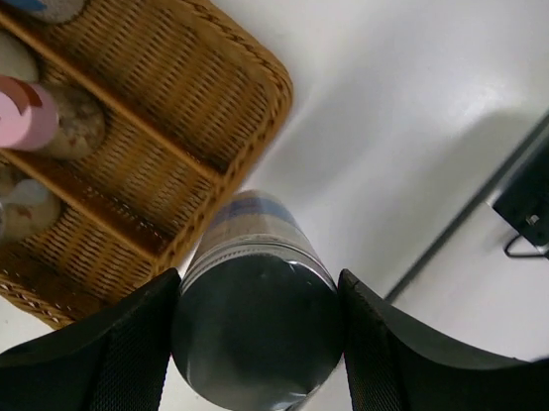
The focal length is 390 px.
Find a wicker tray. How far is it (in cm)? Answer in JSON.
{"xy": [195, 97], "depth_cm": 35.4}
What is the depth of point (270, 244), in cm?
12.8
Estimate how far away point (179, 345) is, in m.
0.124
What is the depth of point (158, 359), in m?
0.118
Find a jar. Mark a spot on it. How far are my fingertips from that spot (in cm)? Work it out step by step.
Where the fingertips would meet: at (257, 273), depth ≈ 14.9 cm
Jar: at (8, 113), depth ≈ 24.9 cm
Forward = object depth - fingertip depth = 24.9 - 14.9 = 10.0 cm
Right of the fingertips ≈ -16.6 cm
Down from the fingertips ≈ -9.2 cm
Distance = √(forward² + right² + down²) = √(10.0² + (-16.6)² + (-9.2)²) = 21.5 cm
